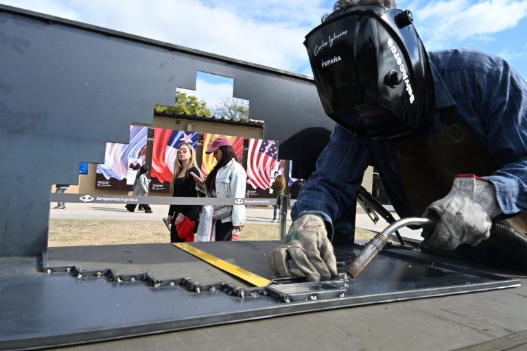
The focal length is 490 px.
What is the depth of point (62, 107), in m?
1.171
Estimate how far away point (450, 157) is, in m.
1.193
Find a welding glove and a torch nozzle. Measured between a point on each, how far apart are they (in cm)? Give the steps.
Welding glove: at (462, 214), depth ≈ 100.2 cm
Torch nozzle: at (380, 244), depth ≈ 101.0 cm
Offset in the image plane ≈ 17.8 cm
Depth offset = 101.0 - 100.2 = 0.8 cm
Total distance = √(offset in the image plane² + depth offset²) = √(17.8² + 0.8²) = 17.8 cm
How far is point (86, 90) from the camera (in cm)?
120.0
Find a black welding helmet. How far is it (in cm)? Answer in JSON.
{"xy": [372, 72], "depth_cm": 101.3}
